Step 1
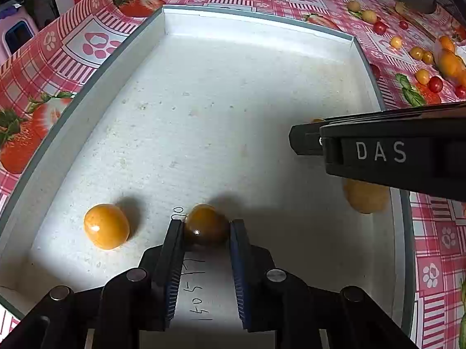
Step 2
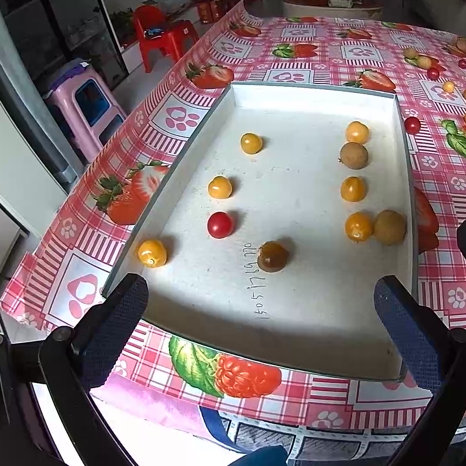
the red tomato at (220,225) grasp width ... 0.022 metres
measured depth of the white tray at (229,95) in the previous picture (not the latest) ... 0.191 metres
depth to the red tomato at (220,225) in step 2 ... 0.210 metres
